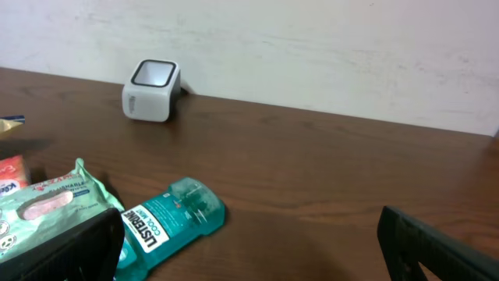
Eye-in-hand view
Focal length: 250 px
Prompt: Of the snack packet at pixel <14, 182> or the teal mouthwash bottle at pixel <181, 215>, which one would someone be wrong to call the one on the left in this photo?
Response: the teal mouthwash bottle

Prompt: From the camera's view, if the gripper moved a little leftward, would the space between it and the teal mouthwash bottle at pixel <181, 215> get smaller or larger?
Response: smaller

Prompt: Sideways bump of the green wipes packet at pixel <54, 204> with the gripper: trailing edge is right or left, camera view?
Response: right

Prompt: To set a cup down right next to the snack packet at pixel <14, 182>, which side of the image should it go on, left or right?
Response: left

